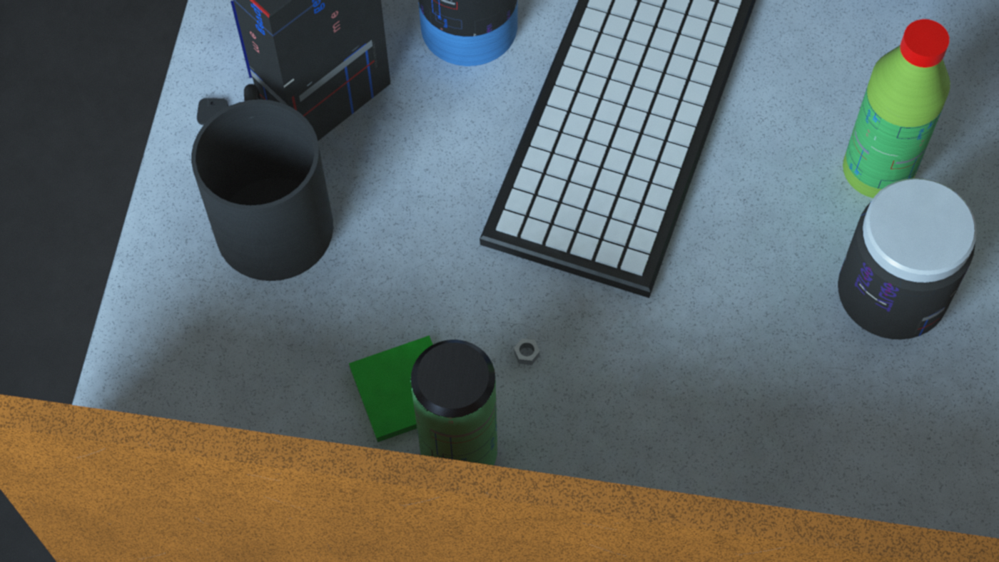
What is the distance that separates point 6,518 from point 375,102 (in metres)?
1.042

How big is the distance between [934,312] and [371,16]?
447mm

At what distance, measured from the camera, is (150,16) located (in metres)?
2.471

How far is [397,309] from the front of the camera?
125.8 cm

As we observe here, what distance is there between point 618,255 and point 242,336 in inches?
10.85

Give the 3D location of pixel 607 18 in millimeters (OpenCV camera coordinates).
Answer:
(84, -203, 1353)

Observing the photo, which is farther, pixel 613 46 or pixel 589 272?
pixel 613 46

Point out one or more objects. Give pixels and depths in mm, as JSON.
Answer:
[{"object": "can", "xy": [455, 402], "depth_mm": 1081}, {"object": "jar", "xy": [907, 258], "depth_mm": 1157}]

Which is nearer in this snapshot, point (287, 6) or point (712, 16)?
point (287, 6)

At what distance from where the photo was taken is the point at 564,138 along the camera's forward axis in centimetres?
130.2

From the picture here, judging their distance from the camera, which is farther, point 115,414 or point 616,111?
point 616,111

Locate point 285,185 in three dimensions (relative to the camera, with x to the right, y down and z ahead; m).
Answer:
(-0.159, -0.071, 1.301)

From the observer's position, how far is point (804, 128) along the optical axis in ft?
4.343

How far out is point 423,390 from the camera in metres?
1.084

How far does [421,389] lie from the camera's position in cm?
108.5

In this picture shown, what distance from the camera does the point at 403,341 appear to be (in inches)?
49.09

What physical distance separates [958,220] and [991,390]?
136mm

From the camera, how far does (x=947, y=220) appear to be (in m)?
1.169
